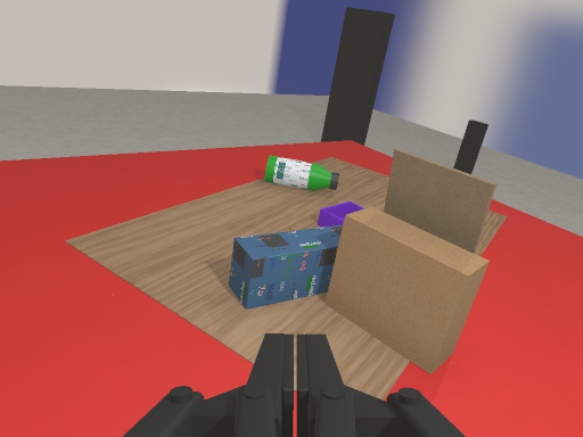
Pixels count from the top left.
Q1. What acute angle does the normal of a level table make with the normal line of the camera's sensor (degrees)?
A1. 66°

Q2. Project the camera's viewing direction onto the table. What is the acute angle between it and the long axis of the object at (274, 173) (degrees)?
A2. 88°

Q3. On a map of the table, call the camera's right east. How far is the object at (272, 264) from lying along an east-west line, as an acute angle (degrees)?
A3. 30°

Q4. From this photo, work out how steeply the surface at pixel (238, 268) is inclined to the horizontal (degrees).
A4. 90°

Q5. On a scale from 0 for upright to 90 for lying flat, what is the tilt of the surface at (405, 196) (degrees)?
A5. 10°

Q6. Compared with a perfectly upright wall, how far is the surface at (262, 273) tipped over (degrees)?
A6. 0°

